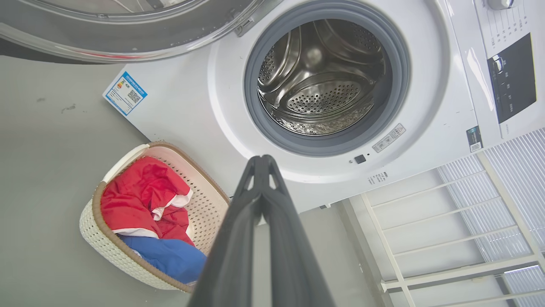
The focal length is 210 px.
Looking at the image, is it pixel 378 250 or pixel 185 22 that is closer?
pixel 185 22

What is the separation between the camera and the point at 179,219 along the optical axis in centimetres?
53.2

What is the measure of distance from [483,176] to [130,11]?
1937mm

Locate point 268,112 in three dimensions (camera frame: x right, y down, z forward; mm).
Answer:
(-6, -88, 530)

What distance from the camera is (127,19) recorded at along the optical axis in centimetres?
25.0

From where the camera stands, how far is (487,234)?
1194 millimetres

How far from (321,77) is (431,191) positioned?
134.3 centimetres

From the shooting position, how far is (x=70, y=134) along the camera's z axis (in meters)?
0.459

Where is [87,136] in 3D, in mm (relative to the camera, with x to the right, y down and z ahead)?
(-436, -25, 485)

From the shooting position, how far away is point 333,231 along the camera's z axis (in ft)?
4.770

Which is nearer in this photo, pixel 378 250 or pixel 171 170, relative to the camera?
pixel 171 170

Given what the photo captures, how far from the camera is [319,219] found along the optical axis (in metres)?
1.367

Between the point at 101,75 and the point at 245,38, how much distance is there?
1.519 feet

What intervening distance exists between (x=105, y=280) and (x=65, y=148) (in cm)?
29.4

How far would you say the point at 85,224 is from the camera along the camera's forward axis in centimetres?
34.8

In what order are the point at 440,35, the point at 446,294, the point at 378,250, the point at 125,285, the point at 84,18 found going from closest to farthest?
the point at 84,18, the point at 440,35, the point at 125,285, the point at 446,294, the point at 378,250

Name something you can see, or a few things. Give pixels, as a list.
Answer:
- dark control panel (511, 76)

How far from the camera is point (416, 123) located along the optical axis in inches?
18.07
